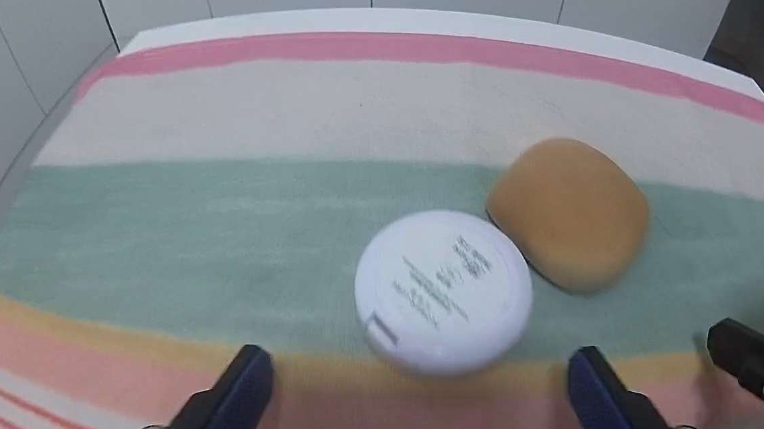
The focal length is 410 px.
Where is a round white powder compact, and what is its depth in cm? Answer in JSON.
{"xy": [442, 287], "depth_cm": 12.4}
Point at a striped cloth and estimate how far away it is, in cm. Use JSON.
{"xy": [206, 199], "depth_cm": 15.9}
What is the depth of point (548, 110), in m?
0.20
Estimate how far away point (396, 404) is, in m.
0.12
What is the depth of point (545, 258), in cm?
14.0
